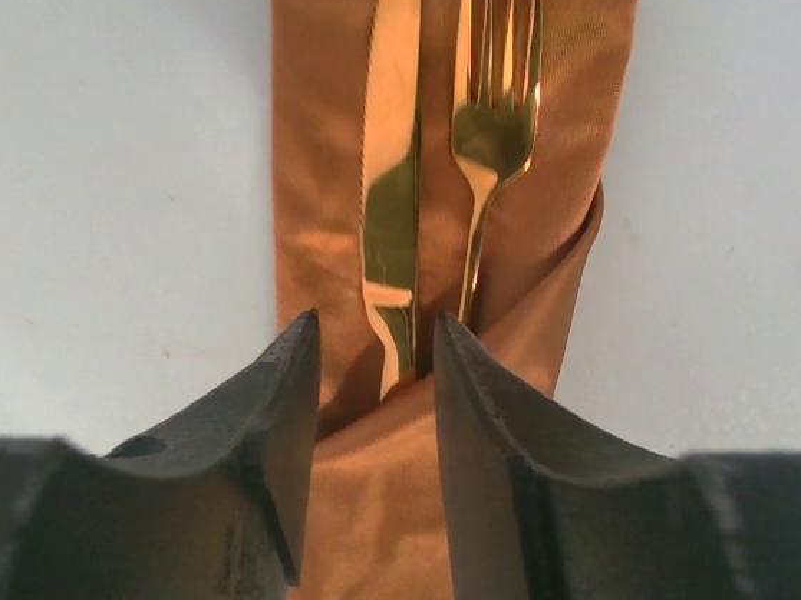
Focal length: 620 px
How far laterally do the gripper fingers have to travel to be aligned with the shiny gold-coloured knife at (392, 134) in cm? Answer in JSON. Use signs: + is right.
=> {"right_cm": 0.4}
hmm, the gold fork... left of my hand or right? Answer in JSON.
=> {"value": "right"}
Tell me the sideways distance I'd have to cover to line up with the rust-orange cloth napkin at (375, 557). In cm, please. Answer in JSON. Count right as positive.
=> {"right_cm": -0.1}
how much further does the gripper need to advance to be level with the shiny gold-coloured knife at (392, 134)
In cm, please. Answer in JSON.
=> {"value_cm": 5.5}
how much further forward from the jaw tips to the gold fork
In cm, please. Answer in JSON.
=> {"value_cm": 5.6}
